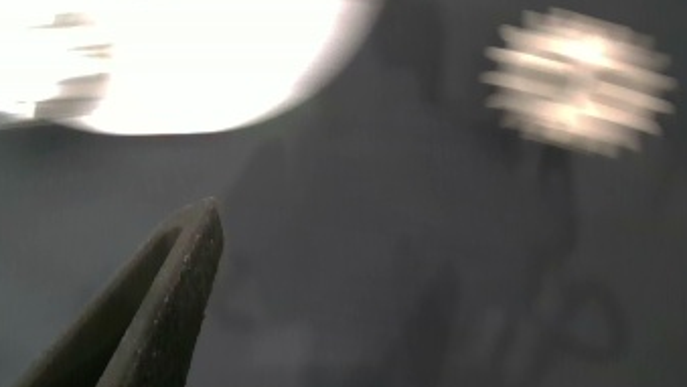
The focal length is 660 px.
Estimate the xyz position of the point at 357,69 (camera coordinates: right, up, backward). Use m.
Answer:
(0.006, 0.042, -0.231)

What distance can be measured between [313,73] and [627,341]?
160 mm

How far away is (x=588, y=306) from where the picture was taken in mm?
247

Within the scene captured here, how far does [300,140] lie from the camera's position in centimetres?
23.9

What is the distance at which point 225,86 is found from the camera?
0.229m

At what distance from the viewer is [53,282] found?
25.9 cm

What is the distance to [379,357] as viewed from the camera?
25.8cm

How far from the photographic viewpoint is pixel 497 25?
0.224 metres

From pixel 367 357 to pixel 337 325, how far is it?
19 millimetres

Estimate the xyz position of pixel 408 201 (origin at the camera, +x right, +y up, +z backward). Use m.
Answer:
(0.024, -0.003, -0.242)

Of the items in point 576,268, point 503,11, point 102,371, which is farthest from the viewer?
point 576,268

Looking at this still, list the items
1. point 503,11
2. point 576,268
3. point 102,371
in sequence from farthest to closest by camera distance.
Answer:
point 576,268
point 503,11
point 102,371

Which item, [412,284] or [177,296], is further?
[412,284]

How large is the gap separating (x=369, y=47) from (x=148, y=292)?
14.8 cm

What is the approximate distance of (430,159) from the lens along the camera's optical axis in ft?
0.778

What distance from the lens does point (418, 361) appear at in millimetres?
258

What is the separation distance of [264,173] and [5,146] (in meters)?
0.091

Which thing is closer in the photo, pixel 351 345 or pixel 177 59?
pixel 177 59

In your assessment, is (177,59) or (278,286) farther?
(278,286)

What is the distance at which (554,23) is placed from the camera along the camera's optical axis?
22.2 centimetres

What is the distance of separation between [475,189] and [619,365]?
96 mm

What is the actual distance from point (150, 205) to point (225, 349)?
0.063 meters

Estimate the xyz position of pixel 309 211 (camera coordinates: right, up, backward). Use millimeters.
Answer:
(-12, -7, -245)
